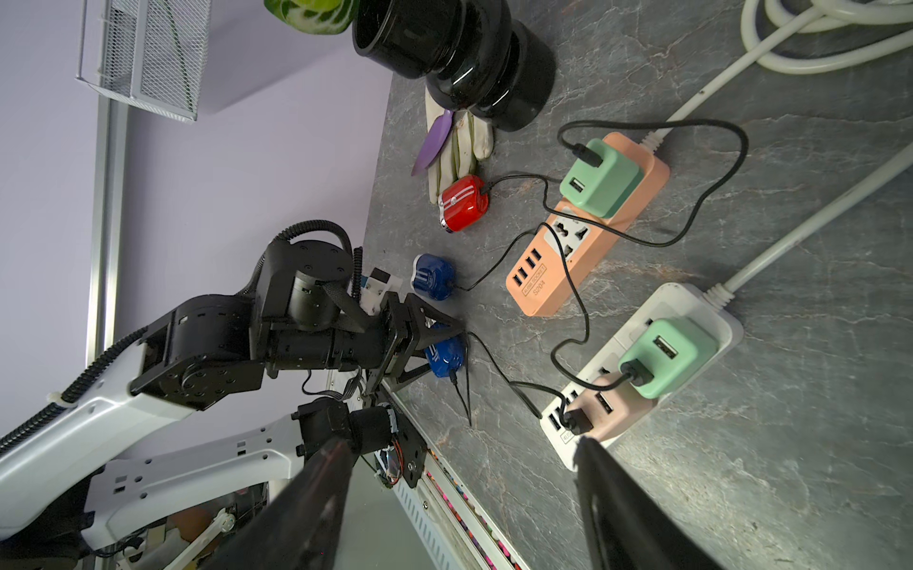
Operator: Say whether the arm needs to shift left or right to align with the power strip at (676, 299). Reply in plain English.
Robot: Measured against the claw, the power strip at (676, 299) lies right.
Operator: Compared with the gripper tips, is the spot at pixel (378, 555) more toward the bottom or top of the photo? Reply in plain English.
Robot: The spot at pixel (378, 555) is nearer the bottom of the photo than the gripper tips.
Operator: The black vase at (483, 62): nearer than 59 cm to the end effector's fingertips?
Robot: Yes.
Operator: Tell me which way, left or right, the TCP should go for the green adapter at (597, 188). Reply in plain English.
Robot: The lateral correction needed for the green adapter at (597, 188) is to the right.
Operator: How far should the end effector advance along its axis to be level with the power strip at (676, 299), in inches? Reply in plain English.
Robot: Counting only the direction the gripper points, the power strip at (676, 299) is ahead of the jaw tips by 4.7 in.
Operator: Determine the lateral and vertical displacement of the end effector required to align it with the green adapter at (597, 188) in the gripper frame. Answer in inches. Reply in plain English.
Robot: In the gripper frame, pointing the fingers straight at the green adapter at (597, 188) calls for a shift of 3.5 in to the right and 1.7 in up.
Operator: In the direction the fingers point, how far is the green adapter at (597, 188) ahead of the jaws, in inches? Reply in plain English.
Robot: The fingertips would draw even with the green adapter at (597, 188) after a forward move of 6.0 in.
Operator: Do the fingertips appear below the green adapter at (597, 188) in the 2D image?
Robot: Yes.
